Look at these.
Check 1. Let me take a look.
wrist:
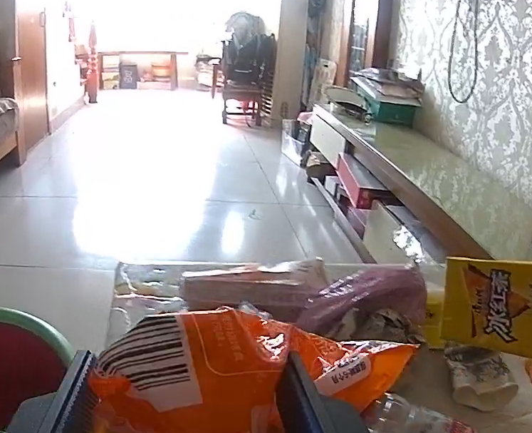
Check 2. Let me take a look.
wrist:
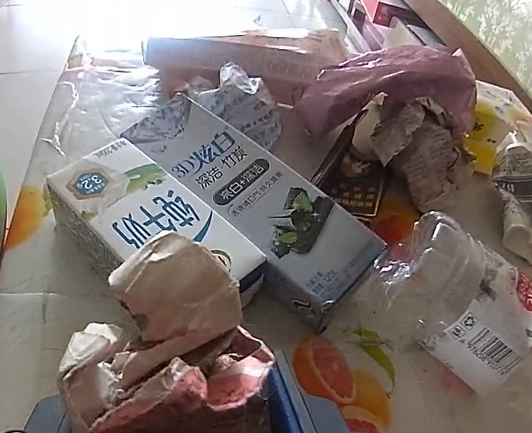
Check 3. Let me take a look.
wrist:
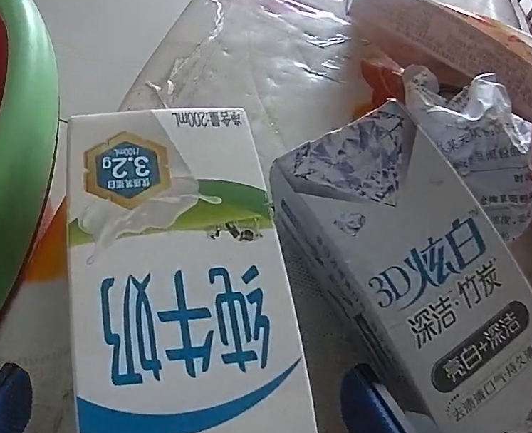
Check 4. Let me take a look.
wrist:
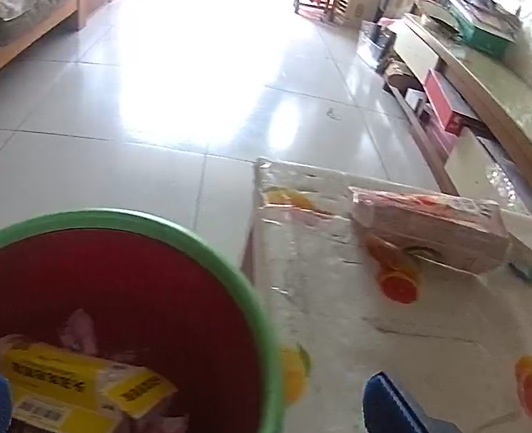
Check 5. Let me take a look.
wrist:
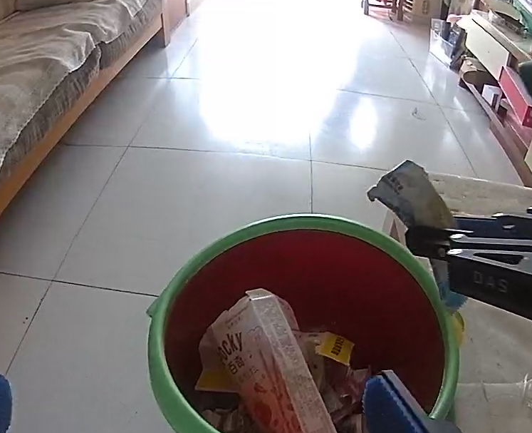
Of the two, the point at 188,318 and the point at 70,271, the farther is the point at 70,271.
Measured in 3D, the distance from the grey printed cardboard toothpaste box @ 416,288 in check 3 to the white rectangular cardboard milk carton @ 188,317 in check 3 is 0.06 m.
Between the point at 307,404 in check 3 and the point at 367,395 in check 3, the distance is 0.02 m.
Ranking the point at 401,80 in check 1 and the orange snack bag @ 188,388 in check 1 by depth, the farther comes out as the point at 401,80 in check 1.
